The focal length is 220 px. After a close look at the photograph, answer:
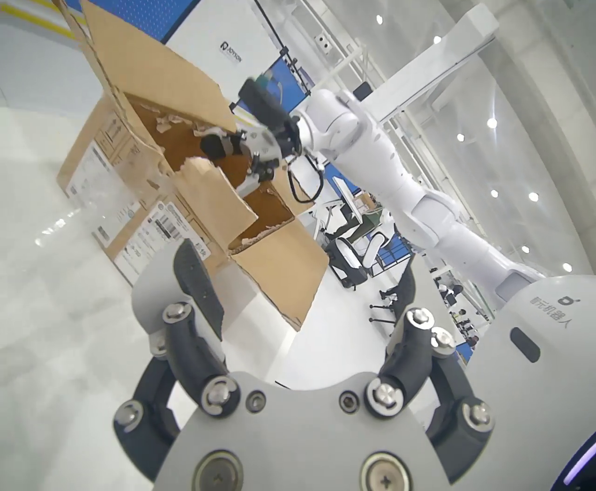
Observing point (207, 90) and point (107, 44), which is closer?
point (107, 44)

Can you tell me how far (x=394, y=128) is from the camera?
291.51 inches

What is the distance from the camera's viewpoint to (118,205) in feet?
0.881

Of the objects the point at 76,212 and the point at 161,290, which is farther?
the point at 76,212

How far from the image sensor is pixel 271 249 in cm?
33.5

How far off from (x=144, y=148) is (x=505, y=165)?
9.690 m

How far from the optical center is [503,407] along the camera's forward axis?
0.915 ft

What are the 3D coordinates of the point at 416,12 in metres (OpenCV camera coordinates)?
(3.221, -6.738, 5.793)

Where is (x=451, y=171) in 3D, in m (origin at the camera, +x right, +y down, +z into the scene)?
(4.964, -2.501, 7.319)

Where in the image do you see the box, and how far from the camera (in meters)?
[153,196], 0.253 meters

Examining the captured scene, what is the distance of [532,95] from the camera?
16.635ft

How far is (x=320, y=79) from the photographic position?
21.625ft

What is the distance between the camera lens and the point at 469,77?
6.277m

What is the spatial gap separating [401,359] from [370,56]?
29.697ft

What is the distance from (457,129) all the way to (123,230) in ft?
30.126

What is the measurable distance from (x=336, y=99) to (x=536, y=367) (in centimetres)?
51.2

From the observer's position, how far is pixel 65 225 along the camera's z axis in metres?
0.272

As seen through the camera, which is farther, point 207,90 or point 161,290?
point 207,90
